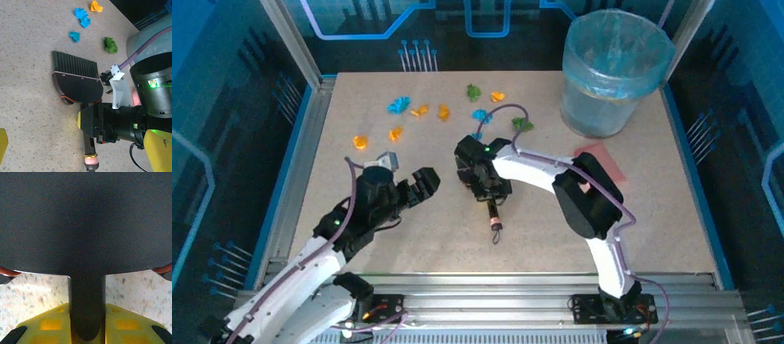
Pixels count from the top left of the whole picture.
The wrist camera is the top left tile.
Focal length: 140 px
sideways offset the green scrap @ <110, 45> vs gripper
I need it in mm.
right by 109 mm

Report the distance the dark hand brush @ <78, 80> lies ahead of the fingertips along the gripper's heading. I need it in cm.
approximately 22.3 cm

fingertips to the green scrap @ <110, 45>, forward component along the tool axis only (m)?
approximately 0.378 m

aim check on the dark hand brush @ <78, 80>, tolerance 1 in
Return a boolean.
false

